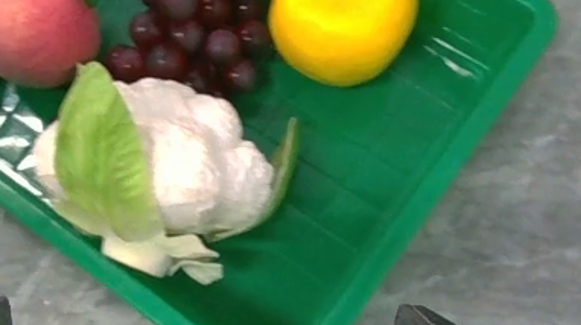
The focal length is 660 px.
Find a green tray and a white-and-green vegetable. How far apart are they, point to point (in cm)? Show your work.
Green tray: at (393, 131), depth ≈ 37.8 cm
White-and-green vegetable: at (155, 176), depth ≈ 26.4 cm
Difference in the image plane ≈ 12.9 cm
Depth difference = 37.8 − 26.4 = 11.4 cm
Straight-line distance = √(difference in the image plane² + depth difference²) = √(12.9² + 11.4²) = 17.2 cm
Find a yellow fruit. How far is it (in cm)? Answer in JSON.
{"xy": [342, 6], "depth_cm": 33.4}
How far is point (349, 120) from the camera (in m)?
0.382
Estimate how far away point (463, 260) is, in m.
0.359
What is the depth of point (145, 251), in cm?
30.3
